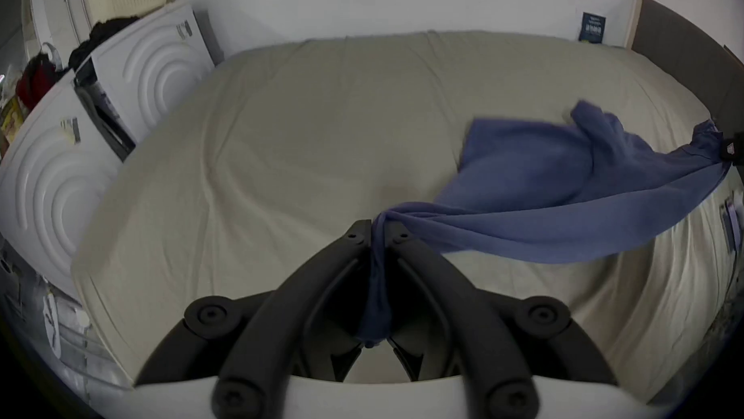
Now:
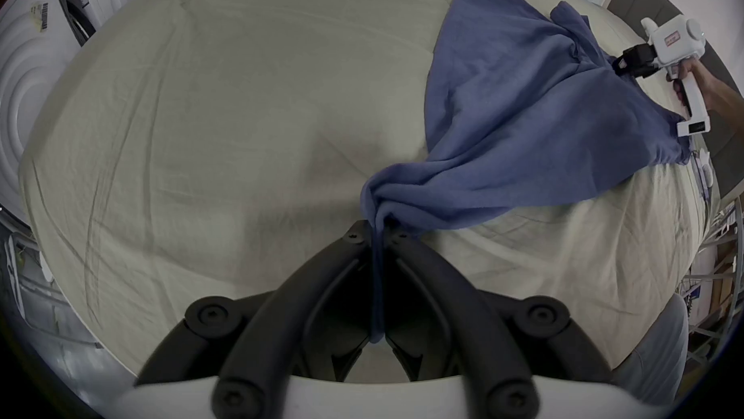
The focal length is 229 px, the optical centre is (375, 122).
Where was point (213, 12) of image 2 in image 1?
[238, 200]
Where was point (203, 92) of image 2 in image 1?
hidden
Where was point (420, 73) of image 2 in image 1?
hidden
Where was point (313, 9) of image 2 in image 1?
[327, 217]
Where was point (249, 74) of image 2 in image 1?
hidden
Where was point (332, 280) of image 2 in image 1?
on the gripper
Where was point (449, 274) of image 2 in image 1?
on the gripper
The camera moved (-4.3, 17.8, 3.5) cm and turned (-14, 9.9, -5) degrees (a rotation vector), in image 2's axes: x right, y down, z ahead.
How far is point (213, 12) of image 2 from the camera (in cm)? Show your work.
Match in image 1: (238, 200)
Lens distortion: too large to triangulate
Estimated depth ≈ 23.8 cm
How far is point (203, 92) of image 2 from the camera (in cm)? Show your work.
Match in image 1: hidden, so can't triangulate
Estimated depth ≈ 16.1 cm
